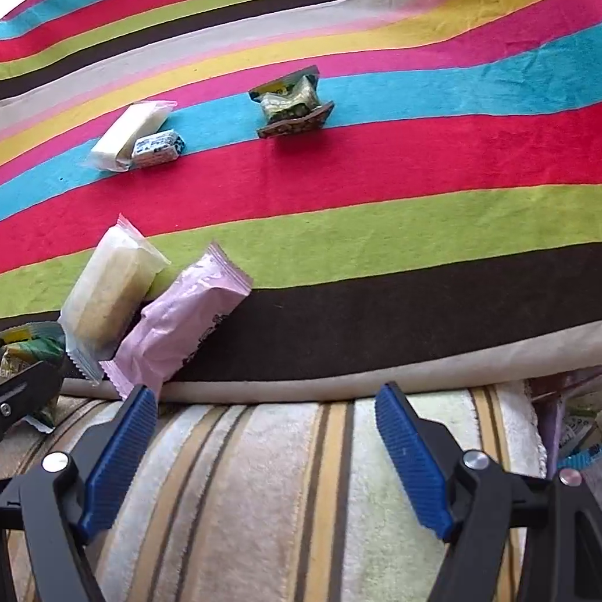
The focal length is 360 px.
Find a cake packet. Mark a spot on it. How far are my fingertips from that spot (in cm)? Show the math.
Where the fingertips would meet: at (270, 396), depth ≈ 12.9 cm
Cake packet: at (175, 323), depth ≈ 15.5 cm
Forward = object depth − fingertip depth = 15.5 − 12.9 = 2.6 cm
Right of the fingertips ≈ -4.1 cm
Down from the fingertips ≈ -2.5 cm
Distance = √(forward² + right² + down²) = √(2.6² + (-4.1)² + (-2.5)²) = 5.5 cm
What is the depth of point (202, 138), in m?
0.239
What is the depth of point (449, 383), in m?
0.138
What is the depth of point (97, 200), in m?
0.242
